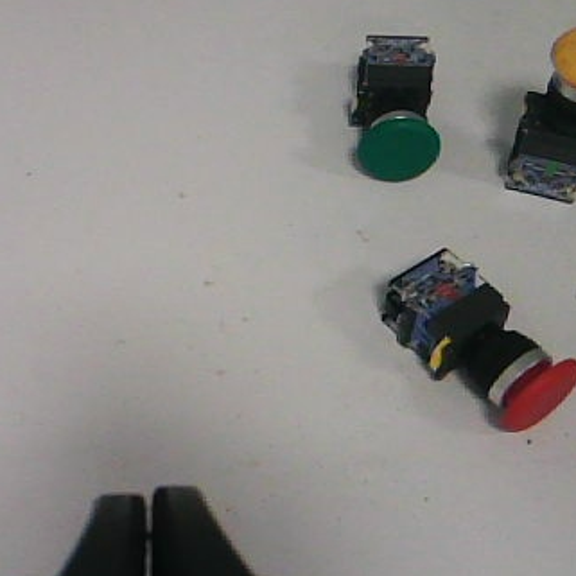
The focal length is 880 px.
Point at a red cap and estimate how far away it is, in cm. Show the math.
Location: (541, 390)
Edges: (503, 427), (571, 359)
Apparent span = sqrt((571 - 503)^2 + (427 - 359)^2) = 96 px
Real span: about 3.8 cm
Distance from the camera = focal length * real span / apparent span = 880 * 3.8 / 96 = 34.8 cm
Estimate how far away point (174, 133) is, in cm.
46.8
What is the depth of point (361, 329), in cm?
39.6
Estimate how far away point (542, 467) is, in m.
0.36
